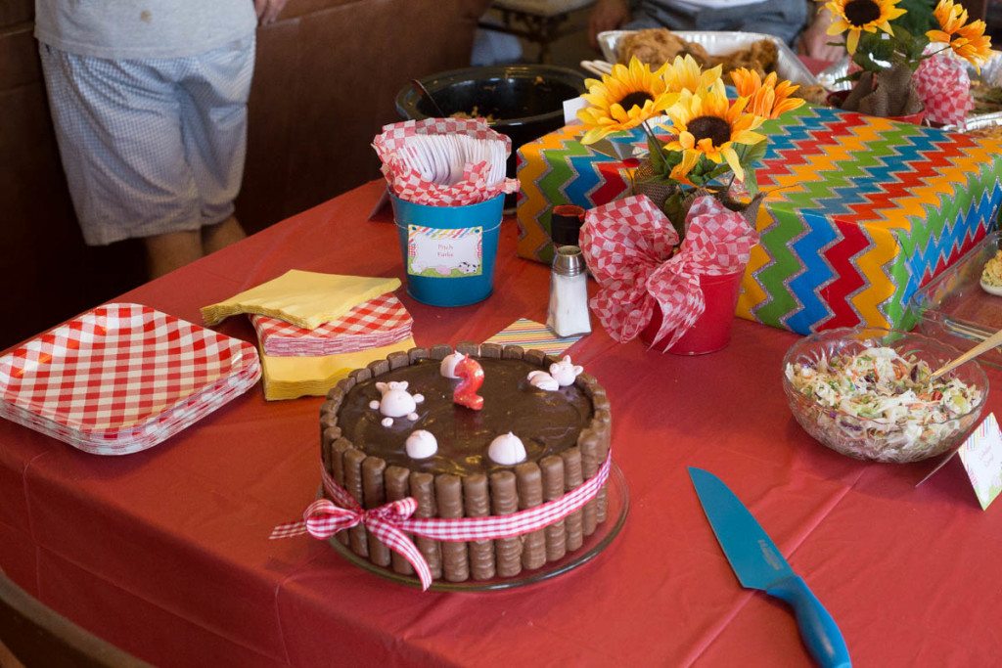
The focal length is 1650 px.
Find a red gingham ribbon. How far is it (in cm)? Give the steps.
Position in the image: (432, 529)
Endpoints: (273, 532), (597, 493)
Apparent span = sqrt((597 - 273)^2 + (532 - 493)^2) = 326 px
True span: about 27.9 cm
Depth = focal length * true span / apparent span = 1650 * 27.9 / 326 = 141.2 cm
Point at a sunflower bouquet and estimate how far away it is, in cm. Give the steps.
Position in the image: (687, 127)
Endpoints: (581, 110), (765, 143)
Apparent span = sqrt((765 - 581)^2 + (143 - 110)^2) = 187 px
True span: about 19.1 cm
Depth = focal length * true span / apparent span = 1650 * 19.1 / 187 = 168.5 cm
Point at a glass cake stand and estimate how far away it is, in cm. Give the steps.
Position in the image: (526, 576)
Endpoints: (355, 564), (622, 525)
Apparent span = sqrt((622 - 355)^2 + (564 - 525)^2) = 270 px
True span: about 24.2 cm
Depth = focal length * true span / apparent span = 1650 * 24.2 / 270 = 147.9 cm
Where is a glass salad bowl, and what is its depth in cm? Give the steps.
Position in the image: (881, 393)
Endpoints: (783, 376), (981, 410)
Apparent span = sqrt((981 - 783)^2 + (410 - 376)^2) = 201 px
True span: about 19.7 cm
Depth = focal length * true span / apparent span = 1650 * 19.7 / 201 = 161.7 cm
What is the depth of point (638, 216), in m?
1.737
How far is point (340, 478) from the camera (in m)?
1.445
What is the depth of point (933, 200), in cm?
181.0
